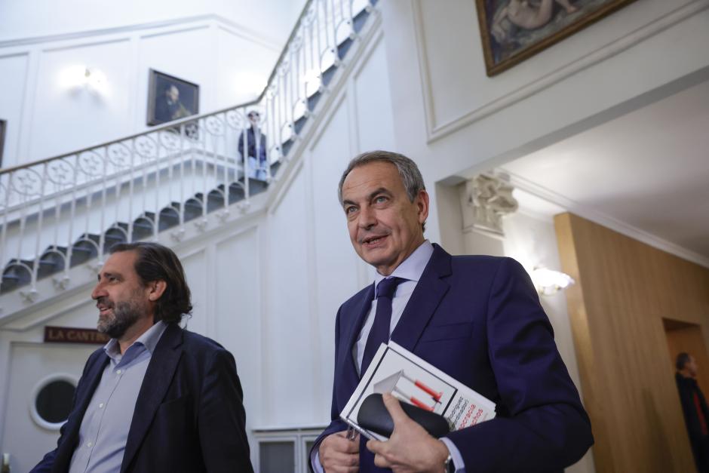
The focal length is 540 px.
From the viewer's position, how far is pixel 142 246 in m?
2.42

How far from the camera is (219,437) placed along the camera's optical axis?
6.25 ft

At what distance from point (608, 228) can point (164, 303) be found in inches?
194

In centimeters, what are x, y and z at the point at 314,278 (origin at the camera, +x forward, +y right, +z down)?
(518, -38, 40)

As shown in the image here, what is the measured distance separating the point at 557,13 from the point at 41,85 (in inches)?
271

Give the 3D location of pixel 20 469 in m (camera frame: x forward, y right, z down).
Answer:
(4.44, -2.72, 1.90)

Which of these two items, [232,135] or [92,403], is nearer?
[92,403]

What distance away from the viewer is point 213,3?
955 cm

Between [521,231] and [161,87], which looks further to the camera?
[161,87]

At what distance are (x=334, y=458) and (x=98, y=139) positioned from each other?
7495mm

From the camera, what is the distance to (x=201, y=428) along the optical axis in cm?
192

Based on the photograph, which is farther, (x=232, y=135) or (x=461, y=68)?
(x=232, y=135)

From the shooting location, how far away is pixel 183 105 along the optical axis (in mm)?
8531

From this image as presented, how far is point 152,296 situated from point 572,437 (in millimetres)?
1805

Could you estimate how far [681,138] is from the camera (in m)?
4.16

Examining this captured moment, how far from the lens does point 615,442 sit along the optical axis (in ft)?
15.2

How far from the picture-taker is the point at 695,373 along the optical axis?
540cm

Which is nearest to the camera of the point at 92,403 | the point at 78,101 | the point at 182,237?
the point at 92,403

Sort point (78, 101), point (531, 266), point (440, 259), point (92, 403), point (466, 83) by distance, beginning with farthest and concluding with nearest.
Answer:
point (78, 101) > point (531, 266) > point (466, 83) > point (92, 403) > point (440, 259)

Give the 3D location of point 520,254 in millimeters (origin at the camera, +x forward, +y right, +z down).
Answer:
(4754, 1452, 158)

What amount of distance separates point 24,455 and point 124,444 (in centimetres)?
341

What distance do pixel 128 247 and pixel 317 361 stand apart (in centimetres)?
288

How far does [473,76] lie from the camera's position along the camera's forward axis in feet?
11.9
